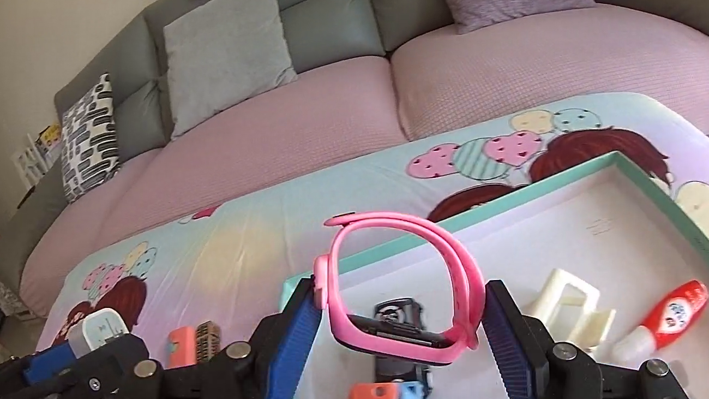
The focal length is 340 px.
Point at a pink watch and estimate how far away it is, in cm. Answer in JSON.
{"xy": [365, 335], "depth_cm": 9.9}
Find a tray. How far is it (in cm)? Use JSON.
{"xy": [599, 221], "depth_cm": 22.8}
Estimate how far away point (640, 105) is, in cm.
32.5
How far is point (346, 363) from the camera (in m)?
0.21
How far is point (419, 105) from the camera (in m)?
0.52
